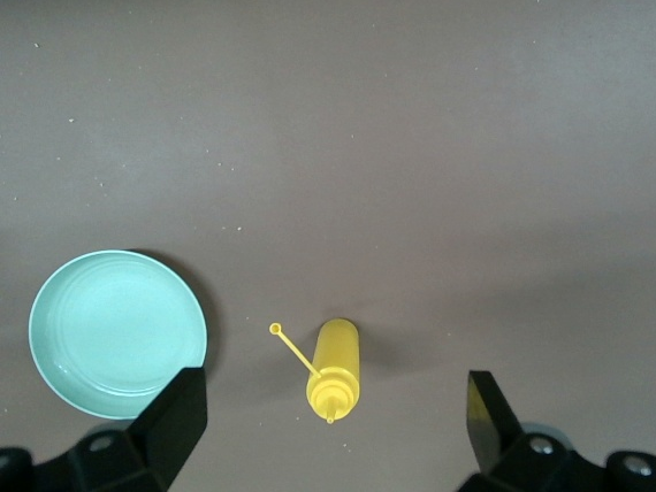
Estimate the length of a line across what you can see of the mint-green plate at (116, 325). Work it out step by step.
Real span ≈ 19.2 cm
Opposite edges: (47, 382), (178, 278)
Apparent span = √((178 - 47)² + (382 - 278)²) = 167 px
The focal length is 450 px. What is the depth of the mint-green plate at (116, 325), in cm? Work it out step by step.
Distance = focal length · real span / apparent span = 450 · 19.2 / 167 = 51.7 cm
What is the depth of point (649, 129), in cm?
52.0
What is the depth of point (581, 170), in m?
0.523
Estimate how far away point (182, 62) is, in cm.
49.9
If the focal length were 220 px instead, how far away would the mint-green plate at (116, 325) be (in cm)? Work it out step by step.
Distance = focal length · real span / apparent span = 220 · 19.2 / 167 = 25.3 cm
